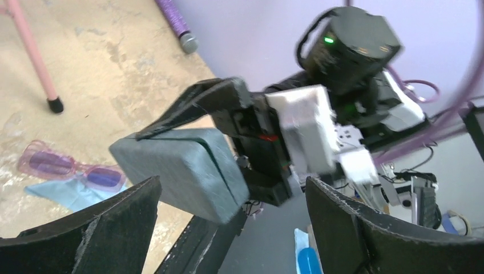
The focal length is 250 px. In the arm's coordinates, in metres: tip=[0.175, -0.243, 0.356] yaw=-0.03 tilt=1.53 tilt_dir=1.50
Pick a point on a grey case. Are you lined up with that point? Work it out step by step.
Grey case: pixel (185, 155)
Spot straight below the gripper: (204, 193)
Offset right in the picture ≈ -0.021 m
Offset up in the picture ≈ 0.018 m
Picture right, in the arm's axes = (cos(yaw), sin(yaw)) = (cos(-0.03), sin(-0.03)) = (1.000, -0.030)
Picture up, in the arm's axes = (-sin(yaw), cos(yaw)) = (0.030, 1.000)
Move = offset right × picture right + offset up × picture up = -0.021 × (1.000, -0.030) + 0.018 × (0.030, 1.000) = (-0.020, 0.019) m
New position = tip + move = (0.175, -0.243) + (-0.020, 0.019) = (0.155, -0.224) m
Distance to move = √((-0.020)² + 0.019²) = 0.028 m
Lined up (within 0.02 m)? 0.028 ≥ 0.02, so no
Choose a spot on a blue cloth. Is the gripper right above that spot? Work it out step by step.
Blue cloth: pixel (68, 192)
Spot straight below the gripper: (204, 193)
Offset right in the picture ≈ -0.035 m
Offset up in the picture ≈ 0.095 m
Picture right, in the arm's axes = (cos(yaw), sin(yaw)) = (cos(-0.03), sin(-0.03)) = (1.000, -0.030)
Picture up, in the arm's axes = (-sin(yaw), cos(yaw)) = (0.030, 1.000)
Move = offset right × picture right + offset up × picture up = -0.035 × (1.000, -0.030) + 0.095 × (0.030, 1.000) = (-0.032, 0.096) m
New position = tip + move = (0.175, -0.243) + (-0.032, 0.096) = (0.143, -0.147) m
Distance to move = √((-0.032)² + 0.096²) = 0.101 m
Lined up (within 0.02 m)? 0.101 ≥ 0.02, so no
